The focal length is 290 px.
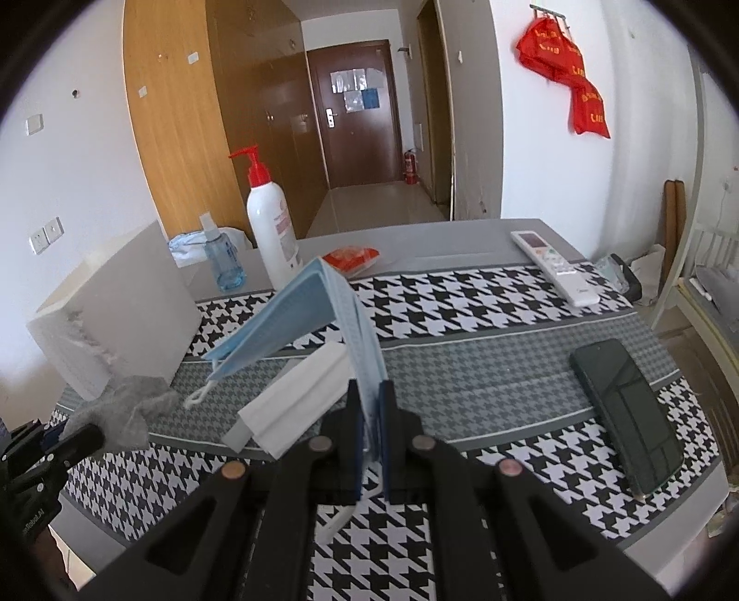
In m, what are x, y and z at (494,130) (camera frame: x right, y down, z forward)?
(0.581, -0.858, 1.018)

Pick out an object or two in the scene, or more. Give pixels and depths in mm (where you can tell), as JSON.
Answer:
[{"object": "folded white tissue", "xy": [296, 402], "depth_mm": 222}, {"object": "blue face mask", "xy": [296, 319], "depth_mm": 144}, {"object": "white remote", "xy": [554, 266], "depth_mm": 315}, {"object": "dark phone", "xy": [624, 412]}]

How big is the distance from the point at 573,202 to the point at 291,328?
1588 millimetres

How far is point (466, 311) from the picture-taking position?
30.3cm

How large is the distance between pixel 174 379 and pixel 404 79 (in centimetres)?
385.5

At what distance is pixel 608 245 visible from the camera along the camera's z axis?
125.1 centimetres

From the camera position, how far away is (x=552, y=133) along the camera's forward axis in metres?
0.905

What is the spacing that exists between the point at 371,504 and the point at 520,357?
0.187m

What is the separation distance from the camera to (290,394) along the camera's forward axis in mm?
226

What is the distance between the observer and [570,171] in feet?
3.308

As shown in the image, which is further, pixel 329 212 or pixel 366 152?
pixel 366 152

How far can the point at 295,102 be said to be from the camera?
2.131 meters

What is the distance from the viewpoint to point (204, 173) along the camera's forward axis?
3.747 ft

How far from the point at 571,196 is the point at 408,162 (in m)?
2.548

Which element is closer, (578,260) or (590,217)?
(578,260)

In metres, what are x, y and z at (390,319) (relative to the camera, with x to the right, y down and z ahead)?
(0.022, 0.005, 0.310)

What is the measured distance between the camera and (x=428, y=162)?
8.324 feet

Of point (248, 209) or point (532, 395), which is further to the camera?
point (248, 209)
